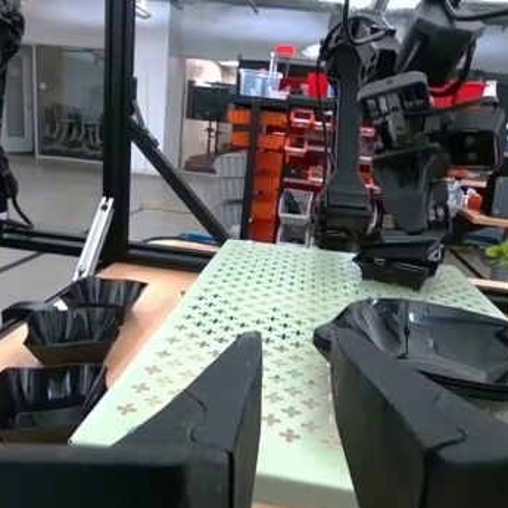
The wavy-edged black plate at (482, 354) is located 131 millimetres from the end effector's fingertips.
The wavy-edged square black dish at (43, 398) is located 349 millimetres from the end effector's fingertips.
